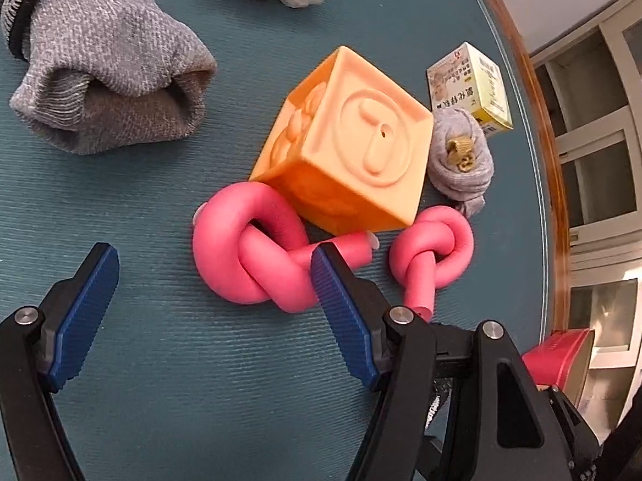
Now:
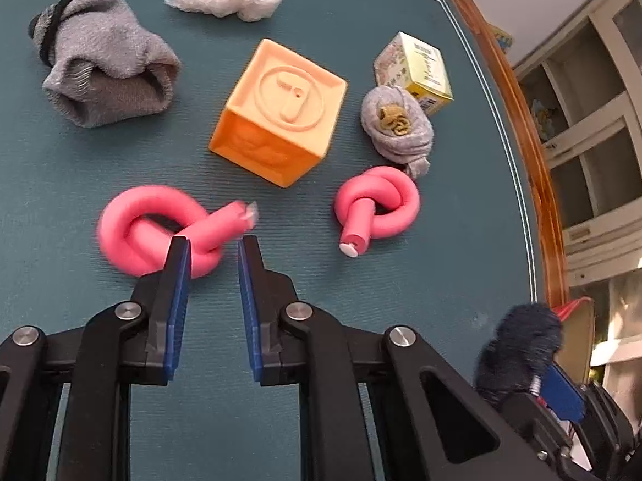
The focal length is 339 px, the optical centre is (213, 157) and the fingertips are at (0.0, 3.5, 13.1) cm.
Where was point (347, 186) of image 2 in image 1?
[407, 235]
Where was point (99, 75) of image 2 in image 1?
[99, 92]
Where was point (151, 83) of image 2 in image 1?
[175, 98]
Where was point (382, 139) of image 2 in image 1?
[444, 174]
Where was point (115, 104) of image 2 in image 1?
[121, 129]
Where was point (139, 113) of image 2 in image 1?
[155, 139]
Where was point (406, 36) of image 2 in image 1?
[472, 48]
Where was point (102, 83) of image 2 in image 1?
[103, 103]
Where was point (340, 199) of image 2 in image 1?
[399, 251]
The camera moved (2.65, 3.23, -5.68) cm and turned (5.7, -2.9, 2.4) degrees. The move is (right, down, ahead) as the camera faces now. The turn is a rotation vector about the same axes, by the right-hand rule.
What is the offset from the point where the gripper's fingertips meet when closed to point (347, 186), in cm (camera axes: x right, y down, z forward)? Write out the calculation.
Same point in image 1: (407, 235)
Lens distortion: too large to triangulate
Depth ≈ 19.2 cm
Right of the camera ≈ 8.0 cm
Down from the camera ≈ 1.7 cm
From the fingertips = (right, down, depth) - fingertips = (8.0, 1.7, 19.2) - (0.0, 3.5, 13.1) = (8.0, -1.8, 6.1) cm
Would closing now pinch that exact spot? no
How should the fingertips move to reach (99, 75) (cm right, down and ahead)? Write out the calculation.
Same point in image 1: (99, 92)
Lens distortion: small
Without the rotation = (99, 92) rotated by (-5.7, 2.9, -2.4) degrees = (117, 131)
Parallax in y = 131 - 75 = 56 px
Pixels from centre = 131 - 157 = -26 px
Depth = (focal length × move down - pixels from centre × move ahead) / parallax = (339 × 3.23 - (-26) × (-5.68)) / 56 = (1094.97 - 147.68) / 56 = 947.29 / 56 = 16.9 cm
Right of the camera ≈ -6.0 cm
Down from the camera ≈ -4.3 cm
From the fingertips = (right, down, depth) - fingertips = (-6.0, -4.3, 16.9) - (0.0, 3.5, 13.1) = (-6.0, -7.8, 3.8) cm
Would closing now pinch that exact spot? no
